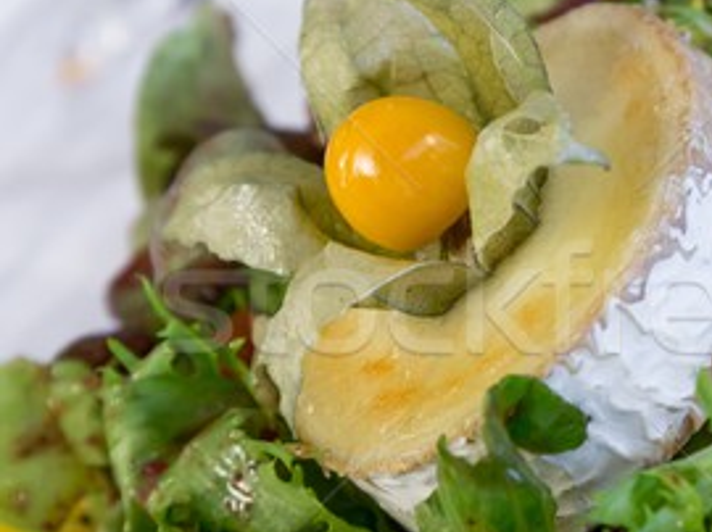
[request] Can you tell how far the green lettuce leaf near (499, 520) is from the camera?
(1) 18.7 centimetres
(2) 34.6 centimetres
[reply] 2
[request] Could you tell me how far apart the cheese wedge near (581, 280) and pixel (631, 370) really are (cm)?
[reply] 1.1 centimetres.
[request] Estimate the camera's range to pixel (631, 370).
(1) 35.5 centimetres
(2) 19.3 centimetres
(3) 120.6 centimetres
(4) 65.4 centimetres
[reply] 1
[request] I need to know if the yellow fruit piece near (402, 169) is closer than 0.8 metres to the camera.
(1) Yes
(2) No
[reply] 1
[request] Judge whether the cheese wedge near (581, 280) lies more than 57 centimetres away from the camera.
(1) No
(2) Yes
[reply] 1
